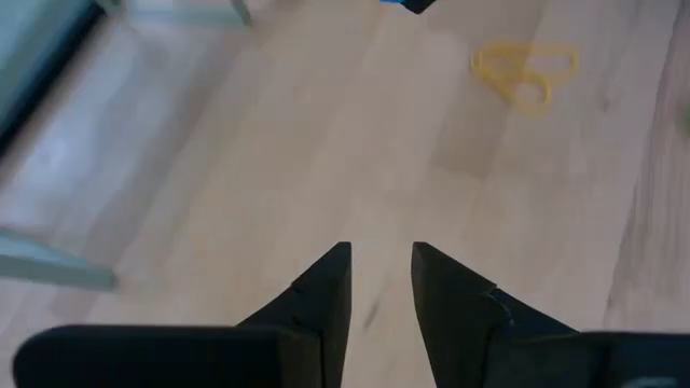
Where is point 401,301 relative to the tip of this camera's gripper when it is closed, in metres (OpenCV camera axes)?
(0.029, 0.056, 0.142)

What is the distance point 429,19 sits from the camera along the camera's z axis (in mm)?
333

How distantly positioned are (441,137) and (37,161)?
17.75 inches

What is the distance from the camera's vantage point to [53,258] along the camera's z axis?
33.7 centimetres

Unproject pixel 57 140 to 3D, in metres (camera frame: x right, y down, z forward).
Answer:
(-0.339, -0.066, 0.403)

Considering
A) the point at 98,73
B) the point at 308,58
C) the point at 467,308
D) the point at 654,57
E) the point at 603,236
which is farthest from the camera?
the point at 98,73

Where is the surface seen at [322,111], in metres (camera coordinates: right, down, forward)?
(-0.024, -0.080, 0.326)

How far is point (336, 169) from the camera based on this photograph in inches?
11.87

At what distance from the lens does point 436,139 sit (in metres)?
0.289

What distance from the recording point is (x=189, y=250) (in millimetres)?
309

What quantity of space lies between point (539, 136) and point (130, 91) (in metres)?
0.429

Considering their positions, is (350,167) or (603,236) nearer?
(603,236)

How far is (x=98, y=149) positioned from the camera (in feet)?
1.253

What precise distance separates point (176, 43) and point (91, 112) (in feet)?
0.422

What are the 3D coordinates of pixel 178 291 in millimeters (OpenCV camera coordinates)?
(-146, 81, 298)

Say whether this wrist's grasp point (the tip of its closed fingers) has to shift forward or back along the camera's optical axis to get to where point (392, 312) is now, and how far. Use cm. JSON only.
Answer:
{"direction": "forward", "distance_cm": 14.1}

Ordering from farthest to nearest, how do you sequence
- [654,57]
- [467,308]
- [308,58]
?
[308,58] > [654,57] > [467,308]

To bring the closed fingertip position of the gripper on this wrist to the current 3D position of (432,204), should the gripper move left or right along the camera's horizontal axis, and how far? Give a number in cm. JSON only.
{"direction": "right", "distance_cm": 5.6}

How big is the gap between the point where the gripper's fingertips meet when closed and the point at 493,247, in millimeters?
169

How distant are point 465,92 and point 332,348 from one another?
0.279 m

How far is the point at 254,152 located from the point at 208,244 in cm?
9.3

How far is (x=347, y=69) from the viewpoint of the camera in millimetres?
336

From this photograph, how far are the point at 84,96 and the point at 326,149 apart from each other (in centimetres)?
32.9

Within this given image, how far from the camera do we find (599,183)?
0.809 ft

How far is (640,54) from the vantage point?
0.272m

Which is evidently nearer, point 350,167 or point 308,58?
point 350,167
